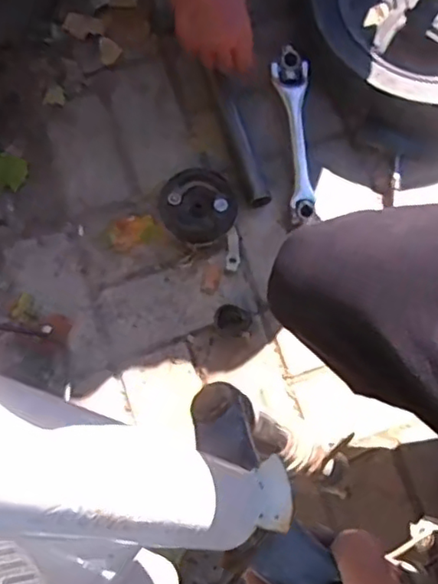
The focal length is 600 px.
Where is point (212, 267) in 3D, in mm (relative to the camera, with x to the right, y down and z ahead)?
(-8, -31, 797)

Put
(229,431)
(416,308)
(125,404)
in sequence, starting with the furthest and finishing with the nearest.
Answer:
(125,404), (416,308), (229,431)

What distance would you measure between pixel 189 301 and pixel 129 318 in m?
0.08

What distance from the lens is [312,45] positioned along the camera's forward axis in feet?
2.64

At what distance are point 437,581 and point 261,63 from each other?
70.8cm

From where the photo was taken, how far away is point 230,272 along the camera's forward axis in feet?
2.60

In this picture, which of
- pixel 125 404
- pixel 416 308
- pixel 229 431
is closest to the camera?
pixel 229 431

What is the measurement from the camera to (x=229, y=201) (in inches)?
31.42

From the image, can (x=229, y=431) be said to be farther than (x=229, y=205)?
No

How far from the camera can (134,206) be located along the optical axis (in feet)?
2.71

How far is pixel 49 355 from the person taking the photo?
0.78 metres

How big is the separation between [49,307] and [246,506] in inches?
23.59

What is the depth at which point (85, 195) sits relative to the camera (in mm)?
838

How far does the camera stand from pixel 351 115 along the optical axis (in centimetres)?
81.3

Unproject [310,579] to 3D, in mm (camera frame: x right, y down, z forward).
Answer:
(42, 132, 265)

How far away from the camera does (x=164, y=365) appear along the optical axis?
77.0 cm

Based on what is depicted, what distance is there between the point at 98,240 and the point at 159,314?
13.2 centimetres

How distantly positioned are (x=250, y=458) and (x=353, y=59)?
64.6cm

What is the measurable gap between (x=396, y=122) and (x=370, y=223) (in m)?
0.32

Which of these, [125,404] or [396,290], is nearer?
[396,290]

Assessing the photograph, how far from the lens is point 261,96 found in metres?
0.83

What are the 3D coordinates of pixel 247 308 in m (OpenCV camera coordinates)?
(0.037, 0.021, 0.782)

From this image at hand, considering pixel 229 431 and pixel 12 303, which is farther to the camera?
pixel 12 303
